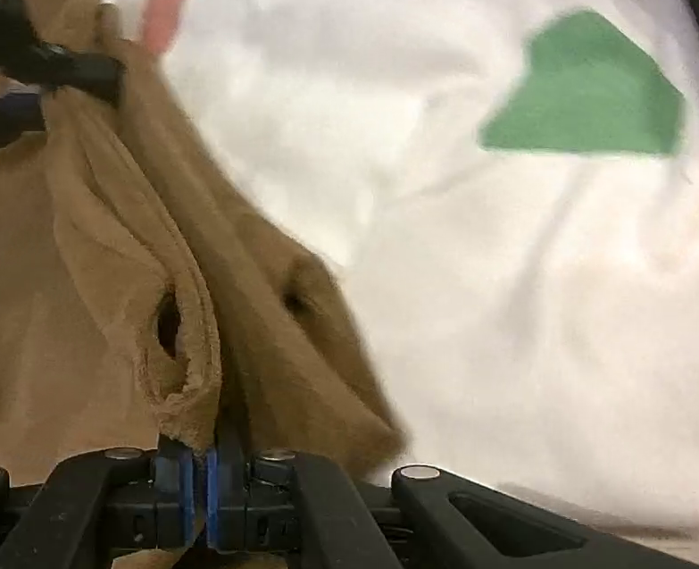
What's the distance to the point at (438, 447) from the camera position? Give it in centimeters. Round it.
14 cm from the camera.
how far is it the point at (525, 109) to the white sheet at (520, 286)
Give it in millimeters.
~44 mm
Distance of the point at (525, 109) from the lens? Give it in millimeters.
I'd estimate 151 mm.
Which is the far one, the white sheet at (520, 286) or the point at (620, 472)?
The white sheet at (520, 286), it's more distant.
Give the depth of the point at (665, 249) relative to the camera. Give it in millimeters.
Maybe 118 mm.
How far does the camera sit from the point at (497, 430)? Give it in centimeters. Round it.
13 cm or so.
